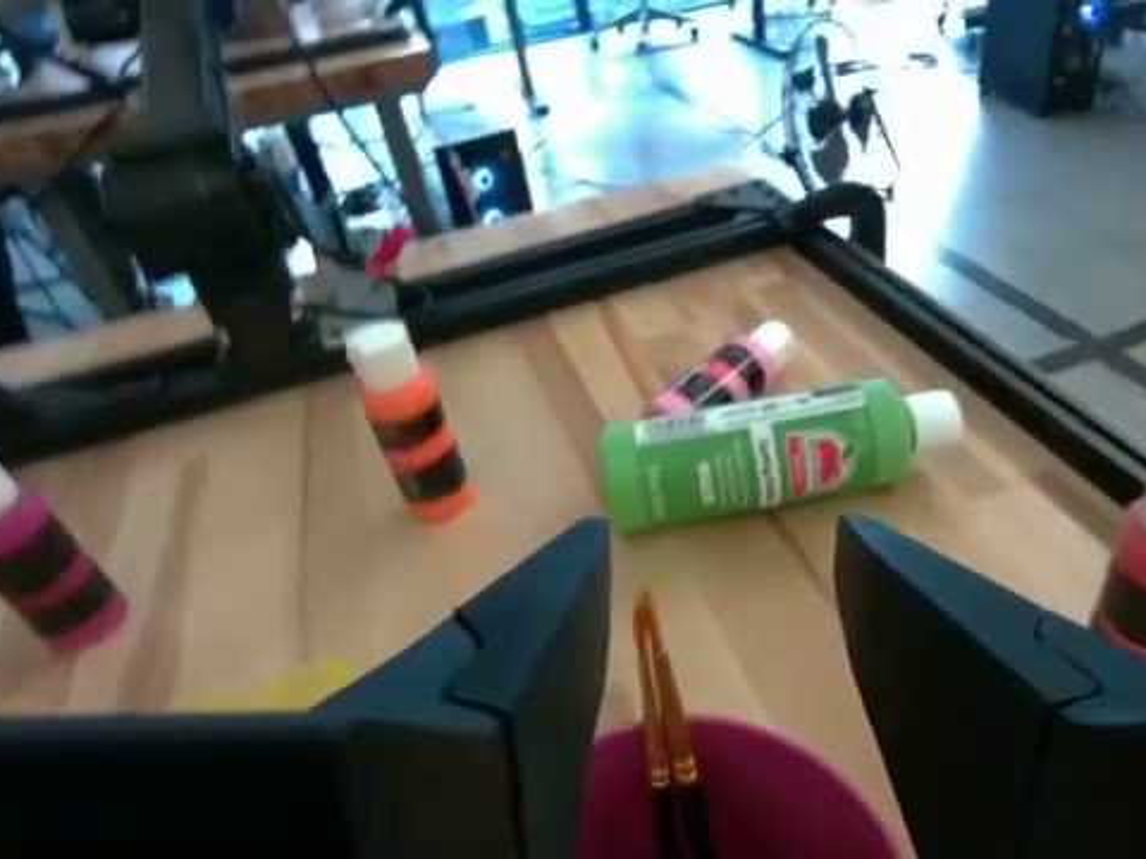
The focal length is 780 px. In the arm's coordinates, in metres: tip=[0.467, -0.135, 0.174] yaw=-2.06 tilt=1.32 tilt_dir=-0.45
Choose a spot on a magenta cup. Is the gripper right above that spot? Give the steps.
Magenta cup: at (791, 812)
Where the gripper would land: (774, 753)
Gap right in the picture: about 0.001 m
Gap up in the picture: about -0.006 m
Picture right, in the arm's axes = (cos(yaw), sin(yaw)) = (cos(-2.06), sin(-2.06)) = (-0.470, -0.883)
Picture up, in the arm's axes = (-sin(yaw), cos(yaw)) = (0.883, -0.470)
Move = gap right * picture right + gap up * picture up = 0.001 * (-0.470, -0.883) + (-0.006) * (0.883, -0.470) = (-0.006, 0.002) m
New position = tip + move = (0.467, -0.135) + (-0.006, 0.002) = (0.461, -0.133) m
Distance to move = sqrt((-0.006)^2 + 0.002^2) = 0.006 m
Lined up (within 0.02 m)? 0.006 < 0.02, so yes
